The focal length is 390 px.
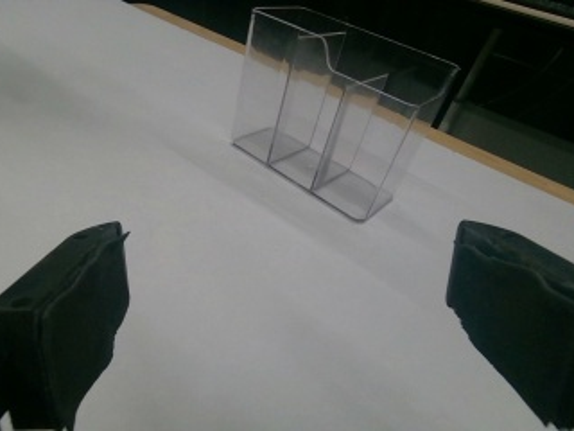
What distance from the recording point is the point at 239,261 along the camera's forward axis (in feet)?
0.712

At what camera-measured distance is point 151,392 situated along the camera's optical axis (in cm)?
14.8

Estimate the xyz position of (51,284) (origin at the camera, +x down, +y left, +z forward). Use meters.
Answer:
(0.012, 0.040, 0.063)

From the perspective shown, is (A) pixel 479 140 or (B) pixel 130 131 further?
(A) pixel 479 140

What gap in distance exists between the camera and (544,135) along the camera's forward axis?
153.7 cm

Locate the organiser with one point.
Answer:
(339, 117)

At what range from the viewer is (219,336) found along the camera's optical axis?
177 millimetres

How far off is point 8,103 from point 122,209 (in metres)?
0.154

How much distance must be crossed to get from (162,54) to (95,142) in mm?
215

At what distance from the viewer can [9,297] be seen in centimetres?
5.9

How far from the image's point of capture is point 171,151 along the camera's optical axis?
11.27 inches

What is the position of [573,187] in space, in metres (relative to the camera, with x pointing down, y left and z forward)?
(-0.104, -1.064, 1.549)

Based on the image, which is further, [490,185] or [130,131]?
[490,185]

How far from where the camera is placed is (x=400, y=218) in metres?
0.293

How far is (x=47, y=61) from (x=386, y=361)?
0.390m

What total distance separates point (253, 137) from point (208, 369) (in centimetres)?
18.4

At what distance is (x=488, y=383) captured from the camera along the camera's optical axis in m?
0.196

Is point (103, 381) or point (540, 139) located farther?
point (540, 139)
